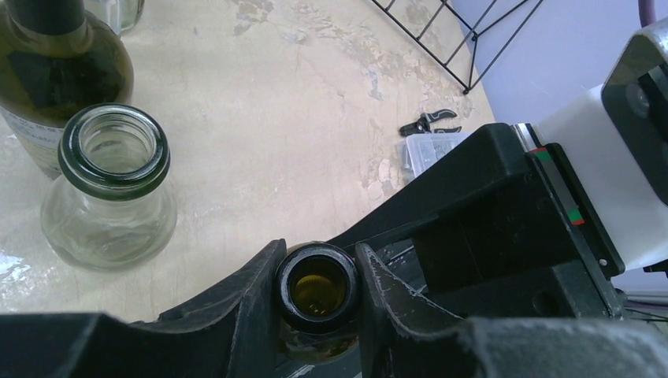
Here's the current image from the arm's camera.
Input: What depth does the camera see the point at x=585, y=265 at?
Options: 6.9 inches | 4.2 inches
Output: 4.2 inches
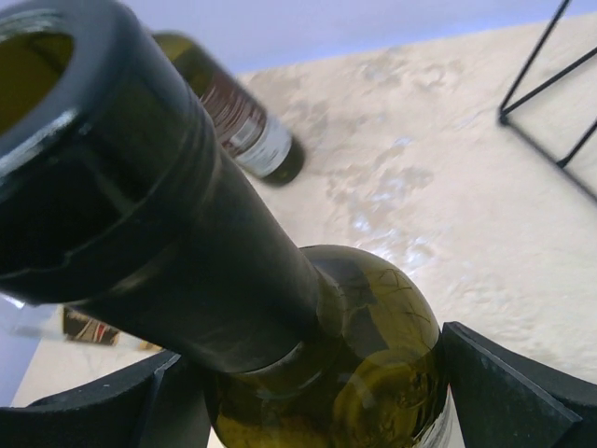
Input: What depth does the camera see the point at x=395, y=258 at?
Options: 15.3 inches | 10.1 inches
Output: 15.3 inches
